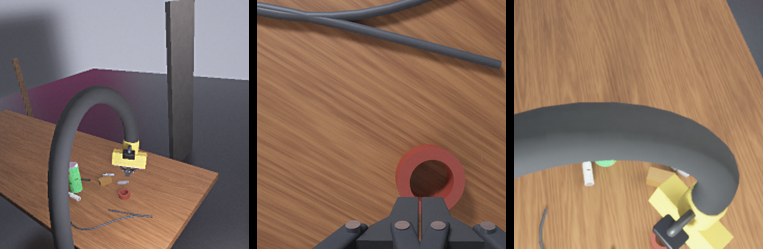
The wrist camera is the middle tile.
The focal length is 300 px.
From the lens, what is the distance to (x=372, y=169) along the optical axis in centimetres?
22.4

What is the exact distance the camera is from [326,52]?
217 mm

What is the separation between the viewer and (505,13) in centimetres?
22.1

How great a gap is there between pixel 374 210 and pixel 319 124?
0.076 m

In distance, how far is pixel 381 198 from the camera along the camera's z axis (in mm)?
226

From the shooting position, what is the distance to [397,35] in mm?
212

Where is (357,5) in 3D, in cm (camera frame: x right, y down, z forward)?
(-1.6, -8.2, 21.6)

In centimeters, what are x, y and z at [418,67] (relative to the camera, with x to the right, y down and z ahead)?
(2.7, -4.1, 22.1)

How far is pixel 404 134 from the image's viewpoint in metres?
0.224

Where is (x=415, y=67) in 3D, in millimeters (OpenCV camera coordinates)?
(25, -41, 221)

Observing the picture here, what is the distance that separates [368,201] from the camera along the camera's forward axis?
0.226 metres

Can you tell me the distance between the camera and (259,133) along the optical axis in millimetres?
219

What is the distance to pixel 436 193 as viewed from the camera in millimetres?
226
